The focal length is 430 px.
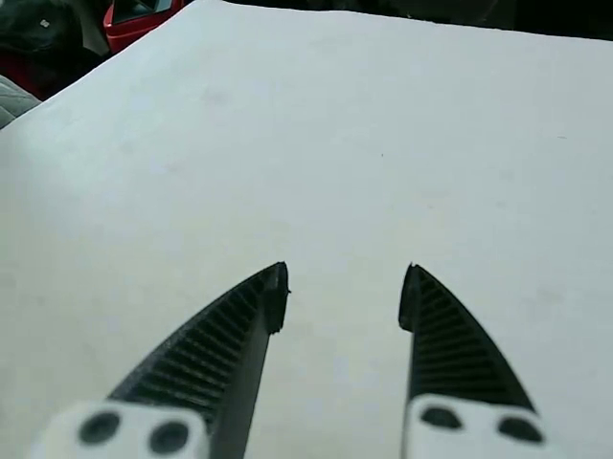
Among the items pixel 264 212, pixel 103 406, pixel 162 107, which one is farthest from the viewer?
pixel 162 107

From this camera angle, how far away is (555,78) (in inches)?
13.96

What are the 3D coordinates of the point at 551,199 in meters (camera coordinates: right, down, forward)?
(0.147, -0.019, 0.269)

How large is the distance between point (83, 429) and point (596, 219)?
274 millimetres

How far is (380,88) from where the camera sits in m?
0.397

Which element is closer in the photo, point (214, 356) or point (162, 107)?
point (214, 356)

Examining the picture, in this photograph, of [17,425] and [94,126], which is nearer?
[17,425]

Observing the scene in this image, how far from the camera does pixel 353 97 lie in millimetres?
395

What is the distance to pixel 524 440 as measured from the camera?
0.244ft

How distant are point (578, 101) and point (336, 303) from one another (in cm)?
24.7

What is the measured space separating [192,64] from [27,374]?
0.375 meters

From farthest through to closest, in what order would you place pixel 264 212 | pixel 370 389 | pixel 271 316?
pixel 264 212 → pixel 370 389 → pixel 271 316

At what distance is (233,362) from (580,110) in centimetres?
33.3

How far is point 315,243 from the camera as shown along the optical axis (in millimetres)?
287

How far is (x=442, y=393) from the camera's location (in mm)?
86

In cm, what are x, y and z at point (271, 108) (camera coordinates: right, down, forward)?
(-4.0, -11.5, 40.9)

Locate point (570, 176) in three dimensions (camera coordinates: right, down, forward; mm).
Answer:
(165, -34, 279)

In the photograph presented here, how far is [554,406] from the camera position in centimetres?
19.4

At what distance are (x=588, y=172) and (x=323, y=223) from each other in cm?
17.4

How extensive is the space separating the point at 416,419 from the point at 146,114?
445mm

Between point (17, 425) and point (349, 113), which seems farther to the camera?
point (349, 113)

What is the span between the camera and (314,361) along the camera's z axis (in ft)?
0.752

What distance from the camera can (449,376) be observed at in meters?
0.091
